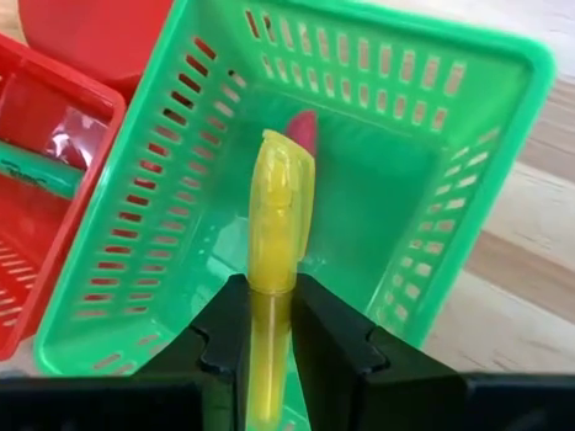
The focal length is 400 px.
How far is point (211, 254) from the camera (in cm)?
18.3
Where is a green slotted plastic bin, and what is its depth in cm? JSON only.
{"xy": [422, 88], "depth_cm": 12.6}
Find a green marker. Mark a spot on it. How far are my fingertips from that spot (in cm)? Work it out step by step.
Where the fingertips would meet: pixel (274, 288), depth ≈ 10.9 cm
Green marker: pixel (8, 159), depth ≈ 21.1 cm
Ahead = object depth - fingertip depth = 21.1 - 10.9 = 10.2 cm
Right of the fingertips ≈ -13.3 cm
Down from the fingertips ≈ -5.1 cm
Total distance = sqrt(ahead^2 + right^2 + down^2) = sqrt(10.2^2 + (-13.3)^2 + (-5.1)^2) = 17.5 cm
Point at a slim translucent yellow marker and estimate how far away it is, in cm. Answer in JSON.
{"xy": [283, 176], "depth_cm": 9.2}
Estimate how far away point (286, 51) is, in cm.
14.7
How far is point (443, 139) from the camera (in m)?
0.144
